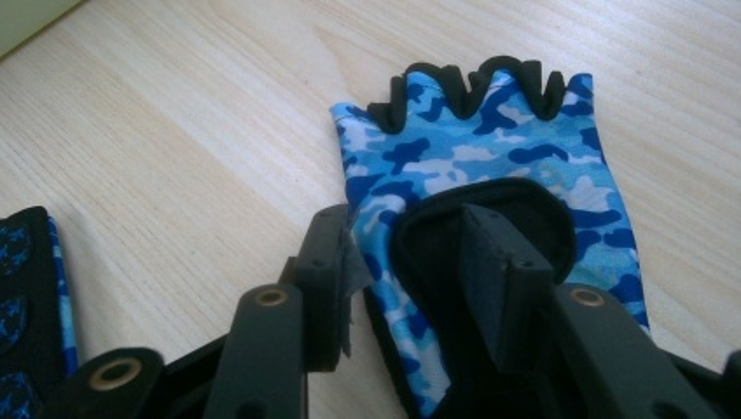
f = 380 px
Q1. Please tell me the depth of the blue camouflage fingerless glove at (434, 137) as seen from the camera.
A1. 0.122 meters.

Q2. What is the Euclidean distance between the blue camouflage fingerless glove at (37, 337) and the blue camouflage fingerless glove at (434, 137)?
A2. 0.128 meters.

